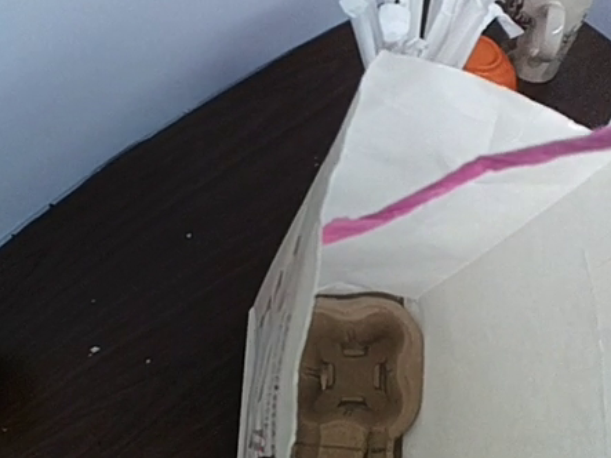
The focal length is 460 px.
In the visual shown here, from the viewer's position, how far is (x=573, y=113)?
46.6cm

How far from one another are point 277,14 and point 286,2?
0.018 m

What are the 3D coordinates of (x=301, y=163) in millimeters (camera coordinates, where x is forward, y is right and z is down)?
(453, -4, -64)

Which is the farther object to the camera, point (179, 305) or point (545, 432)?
point (179, 305)

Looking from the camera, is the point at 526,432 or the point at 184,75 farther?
the point at 184,75

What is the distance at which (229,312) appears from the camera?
0.388 m

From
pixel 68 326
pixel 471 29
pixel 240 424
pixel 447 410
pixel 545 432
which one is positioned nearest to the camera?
pixel 545 432

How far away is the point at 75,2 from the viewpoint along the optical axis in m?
0.337

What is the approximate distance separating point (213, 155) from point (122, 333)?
0.656 feet

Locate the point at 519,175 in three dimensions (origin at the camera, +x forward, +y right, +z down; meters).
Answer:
(0.180, 0.089, -0.023)

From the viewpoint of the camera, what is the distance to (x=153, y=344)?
37.9cm

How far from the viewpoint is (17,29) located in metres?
0.317

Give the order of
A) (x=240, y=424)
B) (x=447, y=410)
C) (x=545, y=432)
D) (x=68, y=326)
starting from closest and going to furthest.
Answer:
(x=545, y=432) < (x=447, y=410) < (x=240, y=424) < (x=68, y=326)

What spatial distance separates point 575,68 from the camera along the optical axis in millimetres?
498

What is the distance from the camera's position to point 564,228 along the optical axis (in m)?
0.180

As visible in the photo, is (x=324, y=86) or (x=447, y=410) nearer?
(x=447, y=410)

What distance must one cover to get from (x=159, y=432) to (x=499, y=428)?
273 mm

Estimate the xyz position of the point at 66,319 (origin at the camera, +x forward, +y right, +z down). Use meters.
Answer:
(0.394, -0.226, 0.085)

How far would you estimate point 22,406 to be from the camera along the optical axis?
35.6 centimetres

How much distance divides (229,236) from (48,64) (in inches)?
9.32

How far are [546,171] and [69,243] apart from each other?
428 mm

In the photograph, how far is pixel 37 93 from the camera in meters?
0.375

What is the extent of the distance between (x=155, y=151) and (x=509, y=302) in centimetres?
39.3
